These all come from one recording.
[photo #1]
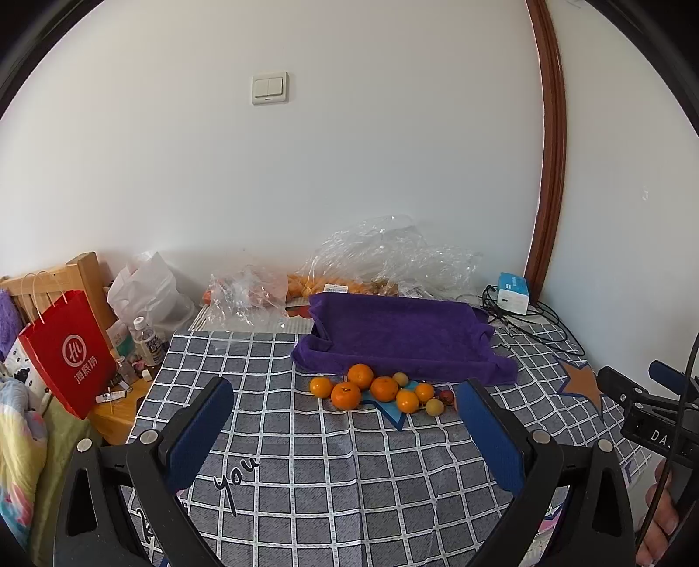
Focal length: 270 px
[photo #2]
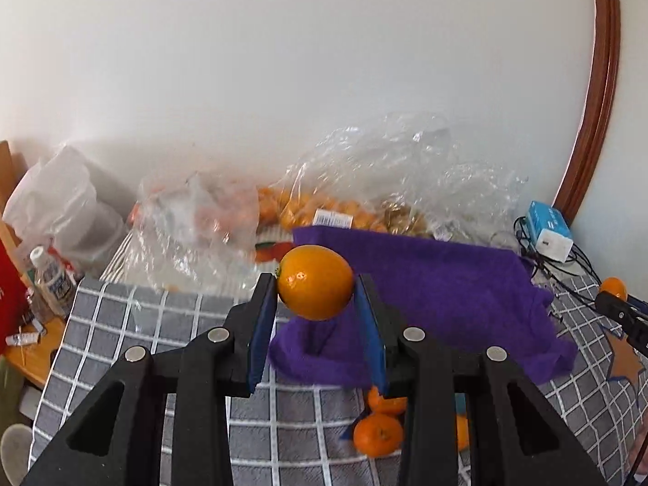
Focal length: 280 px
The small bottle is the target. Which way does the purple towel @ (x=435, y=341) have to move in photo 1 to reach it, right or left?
left
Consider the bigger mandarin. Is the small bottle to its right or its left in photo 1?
left
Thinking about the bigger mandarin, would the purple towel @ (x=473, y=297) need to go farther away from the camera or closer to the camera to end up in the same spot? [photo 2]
closer
